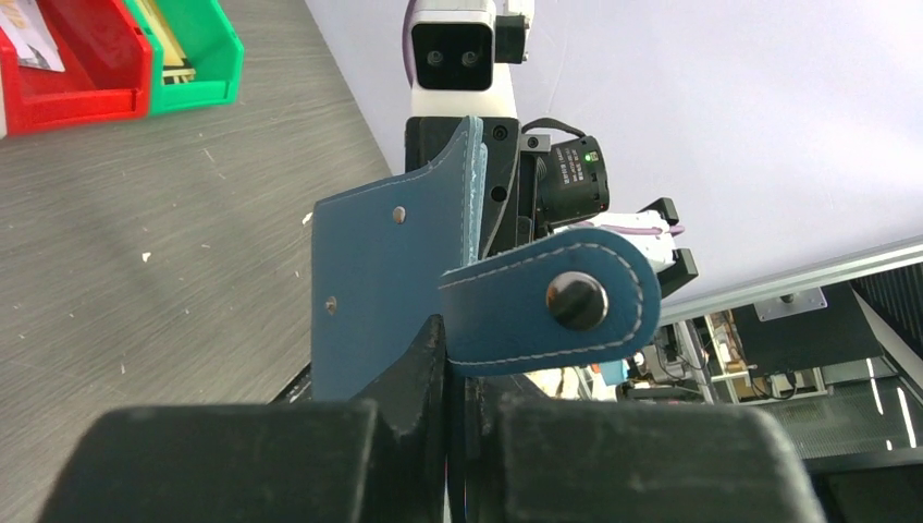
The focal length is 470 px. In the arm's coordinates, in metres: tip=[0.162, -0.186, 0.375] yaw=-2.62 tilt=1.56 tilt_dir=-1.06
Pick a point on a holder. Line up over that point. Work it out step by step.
Holder: at (370, 272)
Where the gripper would land: left of the image
Offset right in the image ≈ -0.008 m (measured in the arm's xy plane; from this camera angle, the point appears right of the landing spot)
Offset up in the image ≈ 0.028 m
Image right, in the arm's axes = (cos(yaw), sin(yaw)) = (cos(-2.62), sin(-2.62)) = (-0.867, -0.498)
Image up, in the arm's axes = (-sin(yaw), cos(yaw)) = (0.498, -0.867)
Move = offset right * image right + offset up * image up = -0.008 * (-0.867, -0.498) + 0.028 * (0.498, -0.867) = (0.021, -0.020) m
New position = tip + move = (0.162, -0.186) + (0.021, -0.020) = (0.183, -0.206) m
Length of the move = sqrt(0.021^2 + (-0.020)^2) = 0.029 m
Lined up before the move (within 0.02 m)? 0.029 >= 0.02, so no
